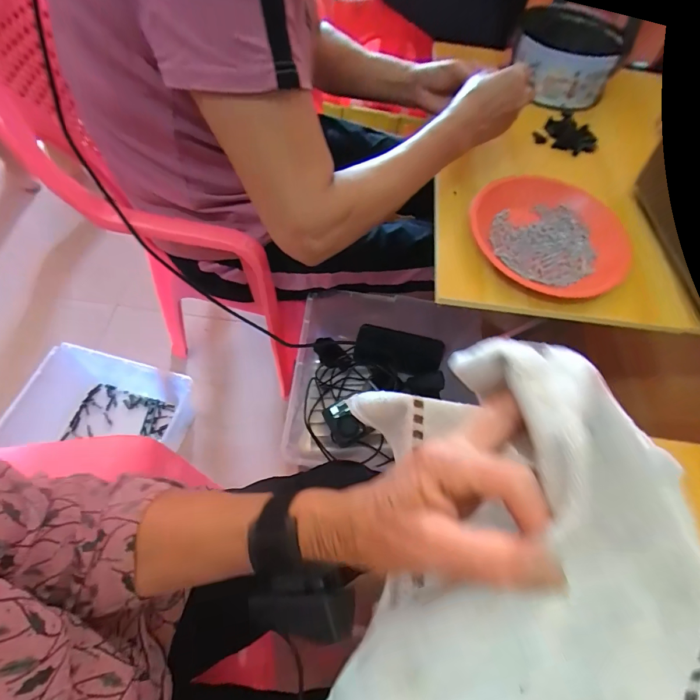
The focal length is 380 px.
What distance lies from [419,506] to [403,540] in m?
0.018

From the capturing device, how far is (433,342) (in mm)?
714

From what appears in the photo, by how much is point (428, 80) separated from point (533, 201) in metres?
0.277

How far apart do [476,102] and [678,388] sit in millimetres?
701

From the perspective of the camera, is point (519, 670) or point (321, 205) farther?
point (321, 205)

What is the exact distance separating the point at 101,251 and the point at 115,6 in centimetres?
111.7

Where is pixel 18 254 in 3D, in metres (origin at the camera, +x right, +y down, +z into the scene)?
(-1.112, -0.319, 1.271)

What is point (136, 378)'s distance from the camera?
33.80 inches

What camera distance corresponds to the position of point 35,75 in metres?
0.495

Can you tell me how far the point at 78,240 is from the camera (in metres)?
1.217

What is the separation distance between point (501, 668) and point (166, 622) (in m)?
0.300

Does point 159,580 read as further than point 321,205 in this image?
No

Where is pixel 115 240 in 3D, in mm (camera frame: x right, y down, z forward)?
(-745, -346, 1202)

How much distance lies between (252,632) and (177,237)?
18.94 inches

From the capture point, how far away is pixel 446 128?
1.453 feet

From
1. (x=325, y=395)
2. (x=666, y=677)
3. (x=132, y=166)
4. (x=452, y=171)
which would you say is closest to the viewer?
(x=666, y=677)

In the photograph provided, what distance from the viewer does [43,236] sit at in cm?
123.8

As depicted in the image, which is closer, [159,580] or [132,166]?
[159,580]

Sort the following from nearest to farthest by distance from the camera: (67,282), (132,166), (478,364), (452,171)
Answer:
(478,364)
(132,166)
(452,171)
(67,282)

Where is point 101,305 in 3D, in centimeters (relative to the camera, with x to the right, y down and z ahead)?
(-89.2, -16.0, 135.8)

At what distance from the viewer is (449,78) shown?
2.004 feet

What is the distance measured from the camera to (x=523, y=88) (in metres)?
0.461

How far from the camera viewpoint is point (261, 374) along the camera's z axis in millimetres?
938
